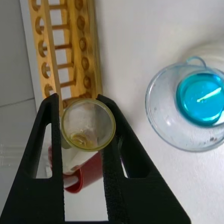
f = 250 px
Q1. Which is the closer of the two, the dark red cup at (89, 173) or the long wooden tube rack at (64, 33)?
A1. The dark red cup.

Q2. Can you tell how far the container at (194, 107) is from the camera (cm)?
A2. 29.4 cm.

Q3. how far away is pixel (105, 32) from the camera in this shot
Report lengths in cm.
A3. 35.1 cm.

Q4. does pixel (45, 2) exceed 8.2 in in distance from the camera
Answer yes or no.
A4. Yes.

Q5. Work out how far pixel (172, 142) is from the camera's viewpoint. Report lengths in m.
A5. 0.280 m.

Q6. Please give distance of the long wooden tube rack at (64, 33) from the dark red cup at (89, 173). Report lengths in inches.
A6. 8.7 in.

